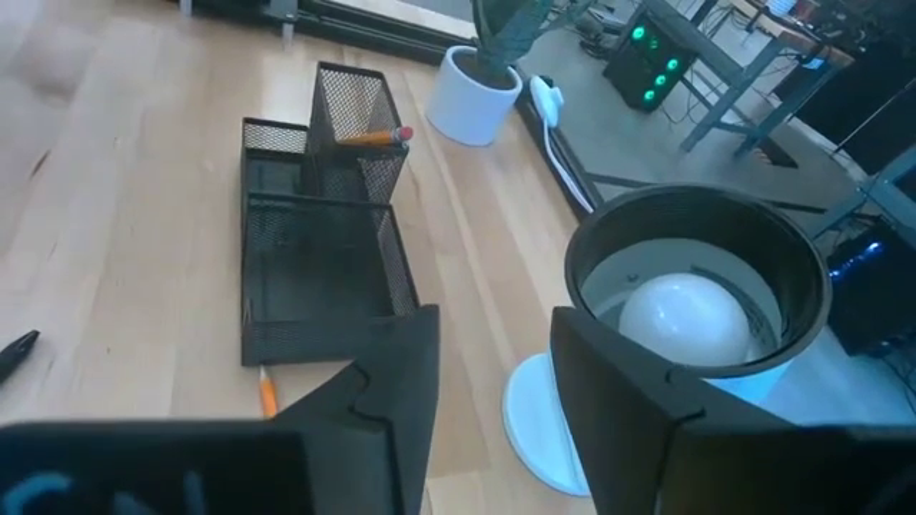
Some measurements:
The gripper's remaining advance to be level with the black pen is 11 centimetres.
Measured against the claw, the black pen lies left.
